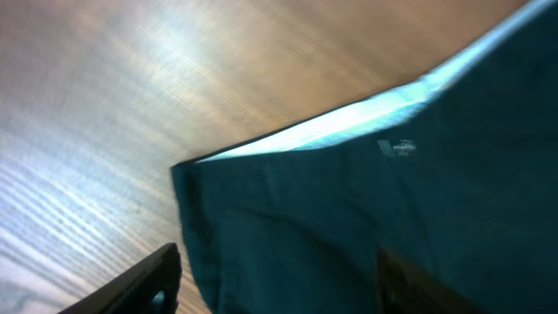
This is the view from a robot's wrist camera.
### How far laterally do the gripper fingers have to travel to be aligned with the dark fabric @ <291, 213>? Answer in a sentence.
To be in line with the dark fabric @ <291, 213>, the fingertips should slide 0.5 inches to the right.

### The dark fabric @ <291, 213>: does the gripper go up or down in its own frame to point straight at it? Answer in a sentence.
In the gripper's own frame, pointing straight at the dark fabric @ <291, 213> requires the gripper to move down.

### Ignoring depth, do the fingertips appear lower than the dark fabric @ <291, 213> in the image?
Yes.

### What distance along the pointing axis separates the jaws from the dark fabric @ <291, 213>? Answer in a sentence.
The forward distance from the fingertips along the tool axis to the dark fabric @ <291, 213> is 6.2 inches.

